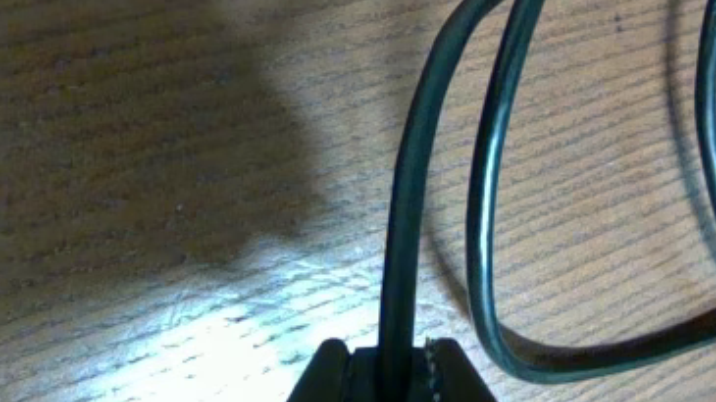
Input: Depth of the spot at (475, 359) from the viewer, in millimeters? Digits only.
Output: 141
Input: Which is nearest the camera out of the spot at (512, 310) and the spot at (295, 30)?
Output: spot at (295, 30)
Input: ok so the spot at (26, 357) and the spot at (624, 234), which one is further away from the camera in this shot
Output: spot at (624, 234)
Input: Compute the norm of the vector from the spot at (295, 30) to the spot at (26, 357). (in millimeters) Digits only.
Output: 70
